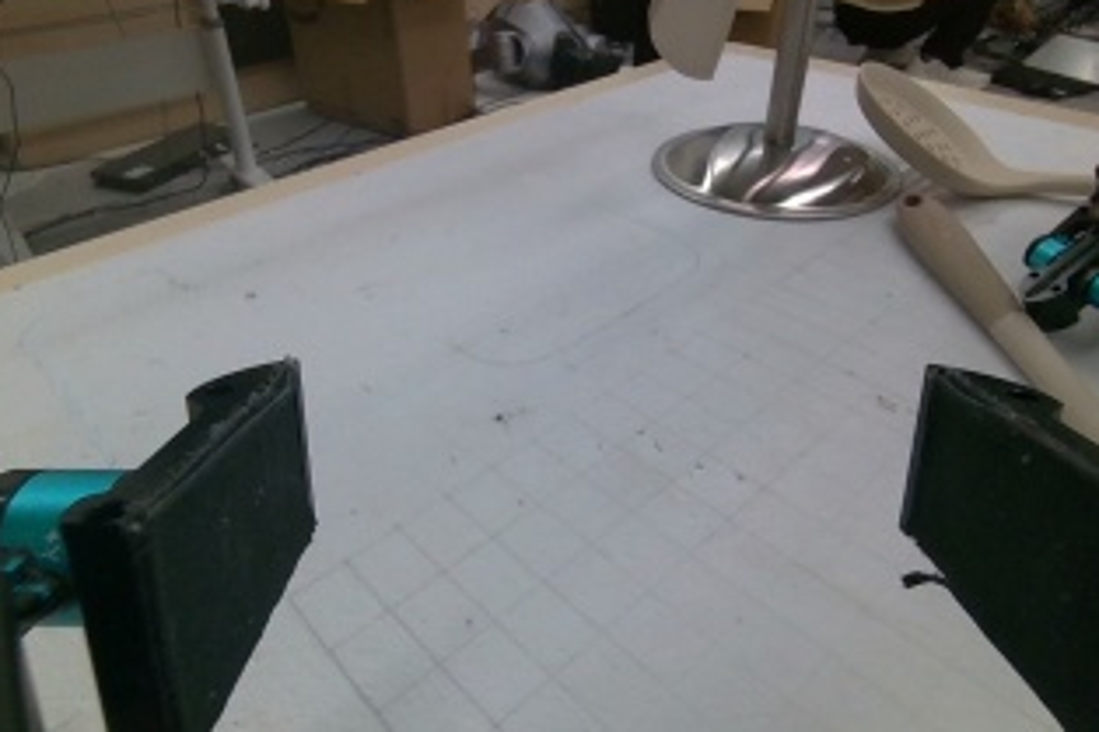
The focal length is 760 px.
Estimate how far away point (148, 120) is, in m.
2.18
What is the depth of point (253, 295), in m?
0.36
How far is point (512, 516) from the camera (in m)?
0.25
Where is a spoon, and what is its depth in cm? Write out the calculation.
Pixel: (925, 131)
Opposite edges: (858, 95), (1047, 195)
Apparent size = sqrt((1047 - 858)^2 + (195 - 95)^2) = 214 px
Physical size: about 12.2 cm
Distance from the camera = focal length * physical size / apparent size = 760 * 12.2 / 214 = 43.3 cm
